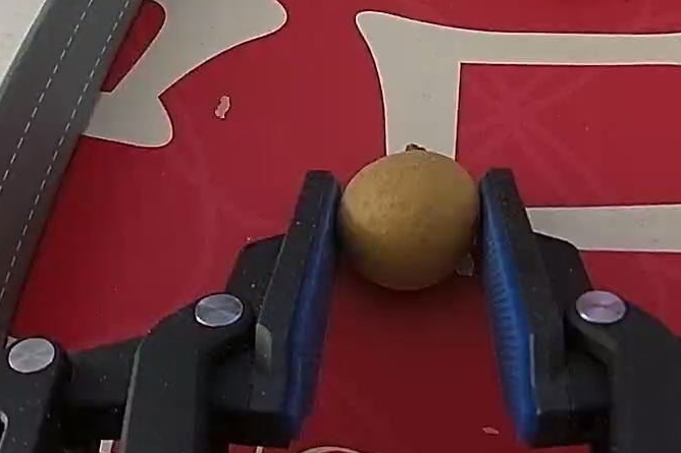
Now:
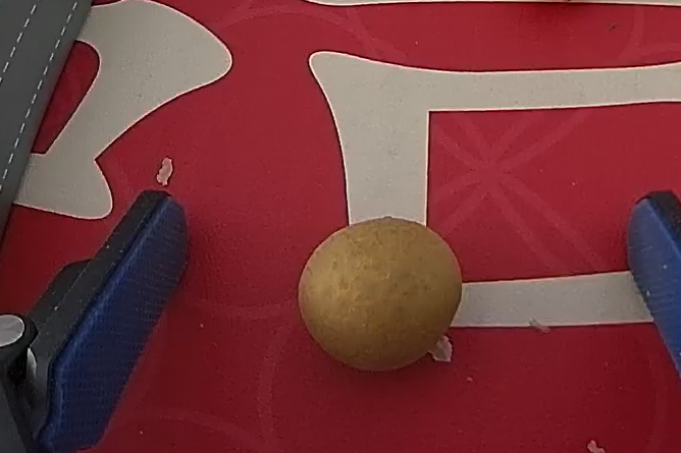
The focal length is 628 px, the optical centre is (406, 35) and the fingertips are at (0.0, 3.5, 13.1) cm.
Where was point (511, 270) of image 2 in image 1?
[530, 198]
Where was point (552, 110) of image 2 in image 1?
[569, 66]
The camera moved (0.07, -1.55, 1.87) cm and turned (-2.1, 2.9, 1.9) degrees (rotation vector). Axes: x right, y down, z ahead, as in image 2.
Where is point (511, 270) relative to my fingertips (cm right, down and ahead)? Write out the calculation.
Match in image 1: (530, 198)
Lens distortion: noticeable, but triangulation still works here
Corrected for the turn = (530, 198) rotated by (2.1, -2.9, -1.9) degrees = (501, 169)
Parallax in y = 169 - 270 = -101 px
Pixels from centre = 169 - 35 = 134 px
Depth = (focal length × move down - pixels from centre × move ahead) / parallax = (628 × (-1.55) - 134 × 1.87) / (-101) = (-973.4 - 250.58) / (-101) = -1223.98 / (-101) = 12.1 cm
Right of the camera ≈ 2.2 cm
Down from the camera ≈ 4.8 cm
From the fingertips = (right, down, depth) - fingertips = (2.2, 4.8, 12.1) - (0.0, 3.5, 13.1) = (2.2, 1.3, -1.0) cm
If I closed now, would that point be between the fingertips? maybe
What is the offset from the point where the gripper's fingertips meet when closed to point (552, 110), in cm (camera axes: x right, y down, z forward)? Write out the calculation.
Match in image 1: (569, 66)
Lens distortion: small
Corrected for the turn = (569, 66) rotated by (2.1, -2.9, -1.9) degrees = (536, 38)
Parallax in y = 38 - 110 = -72 px
Pixels from centre = 38 - 35 = 3 px
Depth = (focal length × move down - pixels from centre × move ahead) / parallax = (628 × (-1.55) - 3 × 1.87) / (-72) = (-973.4 - 5.61) / (-72) = -979.01 / (-72) = 13.6 cm
Right of the camera = (x - centre x) × depth / focal length = (552 - 406) × 13.6 / 628 = 3.2 cm
Down from the camera = (y - centre y) × depth / focal length = (110 - 35) × 13.6 / 628 = 1.6 cm
From the fingertips = (right, down, depth) - fingertips = (3.2, 1.6, 13.6) - (0.0, 3.5, 13.1) = (3.2, -1.9, 0.5) cm
If I closed now, would that point be between the fingertips? maybe
